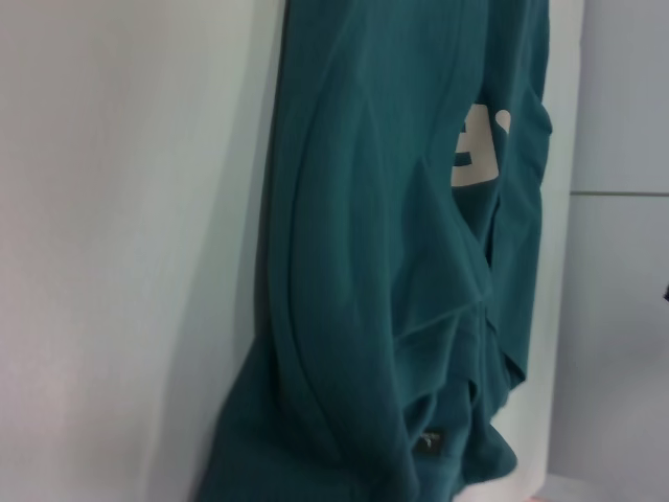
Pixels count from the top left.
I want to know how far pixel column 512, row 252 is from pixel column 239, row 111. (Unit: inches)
Around 13.0 inches
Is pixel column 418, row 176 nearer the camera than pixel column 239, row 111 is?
Nope
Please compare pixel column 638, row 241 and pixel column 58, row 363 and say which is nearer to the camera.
Pixel column 58, row 363
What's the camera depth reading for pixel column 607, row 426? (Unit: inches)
Around 33.0 inches
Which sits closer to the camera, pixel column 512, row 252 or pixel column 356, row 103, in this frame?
Pixel column 356, row 103
